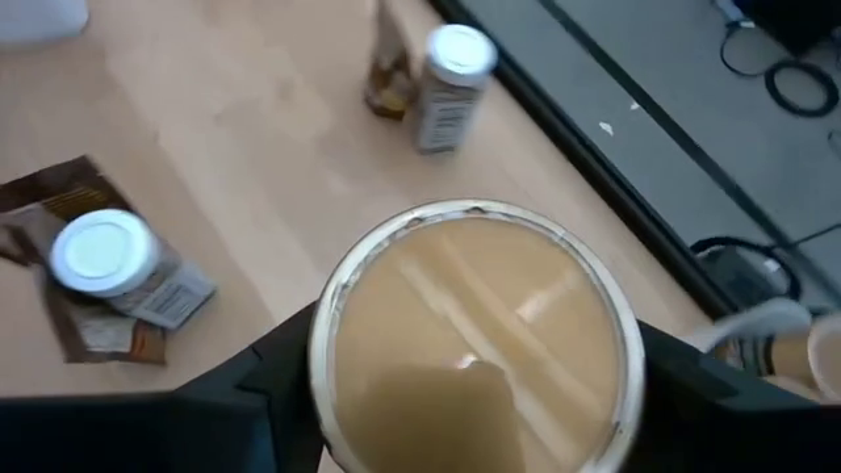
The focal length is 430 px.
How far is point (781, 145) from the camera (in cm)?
165.4
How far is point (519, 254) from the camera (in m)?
0.079
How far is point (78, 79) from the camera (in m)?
0.365
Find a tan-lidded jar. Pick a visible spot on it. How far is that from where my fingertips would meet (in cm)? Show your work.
Where the fingertips would meet: at (464, 311), depth: about 10.9 cm
Tan-lidded jar: at (476, 334), depth: about 7.3 cm
Ahead = object depth - fingertip depth = 7.3 - 10.9 = -3.6 cm
Right of the fingertips: about -0.1 cm
Down from the fingertips: about -0.2 cm
Total distance = sqrt(ahead^2 + right^2 + down^2) = sqrt((-3.6)^2 + (-0.1)^2 + (-0.2)^2) = 3.6 cm
